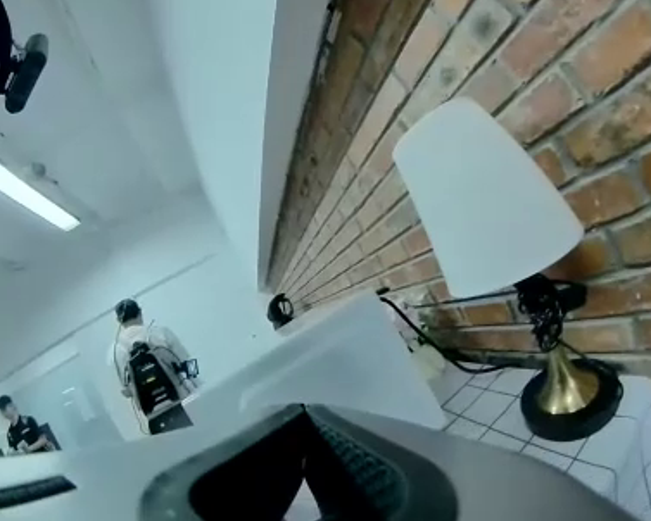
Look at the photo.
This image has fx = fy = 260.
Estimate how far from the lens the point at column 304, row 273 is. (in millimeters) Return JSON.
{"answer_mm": 1419}
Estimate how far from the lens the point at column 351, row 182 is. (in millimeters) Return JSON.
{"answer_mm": 639}
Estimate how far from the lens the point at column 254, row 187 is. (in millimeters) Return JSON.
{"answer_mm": 900}
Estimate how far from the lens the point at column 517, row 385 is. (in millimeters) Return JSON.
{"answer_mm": 346}
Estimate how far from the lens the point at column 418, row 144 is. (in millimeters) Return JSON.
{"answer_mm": 246}
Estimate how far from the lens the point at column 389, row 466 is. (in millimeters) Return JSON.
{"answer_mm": 59}
